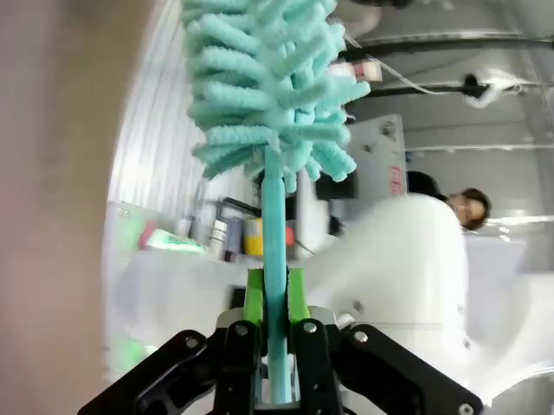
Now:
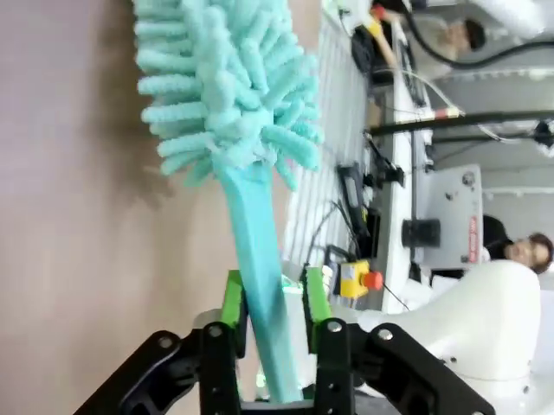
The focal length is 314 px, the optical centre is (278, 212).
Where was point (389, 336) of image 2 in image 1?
on the gripper
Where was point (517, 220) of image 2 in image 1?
[449, 177]
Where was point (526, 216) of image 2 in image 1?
[459, 172]
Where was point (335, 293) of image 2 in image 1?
[240, 253]
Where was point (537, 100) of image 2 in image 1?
[468, 60]
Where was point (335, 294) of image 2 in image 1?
[240, 254]
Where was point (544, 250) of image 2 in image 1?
[480, 206]
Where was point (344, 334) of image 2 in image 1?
on the gripper
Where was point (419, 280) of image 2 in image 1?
[338, 234]
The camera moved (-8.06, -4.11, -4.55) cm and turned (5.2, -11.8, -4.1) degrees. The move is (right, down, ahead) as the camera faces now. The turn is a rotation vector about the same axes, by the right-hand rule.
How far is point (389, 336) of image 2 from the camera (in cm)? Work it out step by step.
Same point in image 1: it moves with the camera, so can't triangulate
Estimated depth ≈ 9.8 cm
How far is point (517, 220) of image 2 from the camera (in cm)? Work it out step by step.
Same point in image 1: (449, 177)
Lens distortion: too large to triangulate
Estimated depth ≈ 195.4 cm
